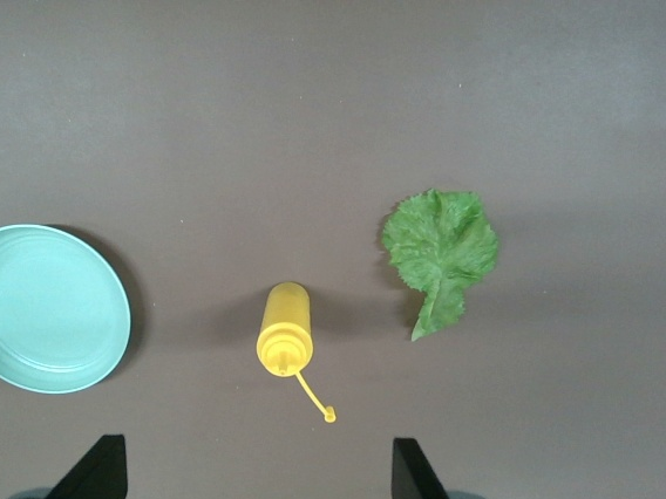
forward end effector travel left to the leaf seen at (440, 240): 12.8 inches.
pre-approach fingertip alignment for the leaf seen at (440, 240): 6.7 inches right, 2.6 inches up.
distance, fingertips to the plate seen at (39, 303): 17.7 inches.
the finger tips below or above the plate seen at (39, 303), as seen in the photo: Below.
